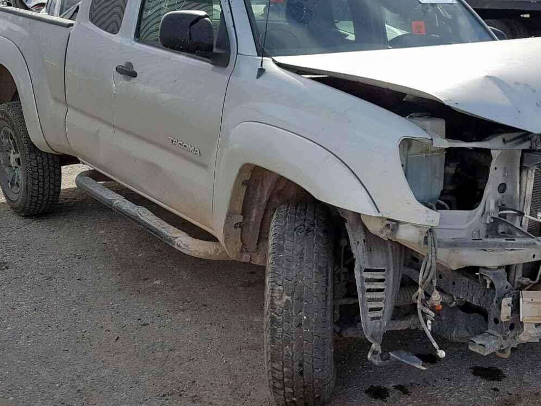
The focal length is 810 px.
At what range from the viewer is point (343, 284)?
3581 millimetres

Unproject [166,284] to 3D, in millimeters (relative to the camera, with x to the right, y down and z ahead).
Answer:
(-609, 483, 4893)

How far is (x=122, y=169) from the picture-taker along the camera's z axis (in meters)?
4.81

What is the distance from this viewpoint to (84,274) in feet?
16.7

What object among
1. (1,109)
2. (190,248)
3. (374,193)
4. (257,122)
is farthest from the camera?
(1,109)

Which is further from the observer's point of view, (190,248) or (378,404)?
(190,248)

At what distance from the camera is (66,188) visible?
7113 millimetres

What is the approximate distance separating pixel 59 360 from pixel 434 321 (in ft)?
5.97

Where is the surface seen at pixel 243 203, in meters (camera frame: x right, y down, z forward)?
(-0.13, 0.00, 3.85)

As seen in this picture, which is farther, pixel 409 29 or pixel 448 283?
pixel 409 29

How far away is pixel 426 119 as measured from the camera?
124 inches

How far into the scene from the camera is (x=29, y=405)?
11.8 feet

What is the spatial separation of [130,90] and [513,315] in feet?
7.96

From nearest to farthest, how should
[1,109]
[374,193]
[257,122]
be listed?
1. [374,193]
2. [257,122]
3. [1,109]

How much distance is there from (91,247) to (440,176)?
3061 mm

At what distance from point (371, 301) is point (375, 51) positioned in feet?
4.39

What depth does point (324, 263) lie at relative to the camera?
333 cm

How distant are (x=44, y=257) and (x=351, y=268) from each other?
2.53 m

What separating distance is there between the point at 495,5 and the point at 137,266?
9173mm

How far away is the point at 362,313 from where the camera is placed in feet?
10.5

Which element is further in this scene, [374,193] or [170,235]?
[170,235]

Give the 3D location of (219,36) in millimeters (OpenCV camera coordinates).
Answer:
(-247, -809, 3948)

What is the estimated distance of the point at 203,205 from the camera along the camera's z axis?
4051 millimetres
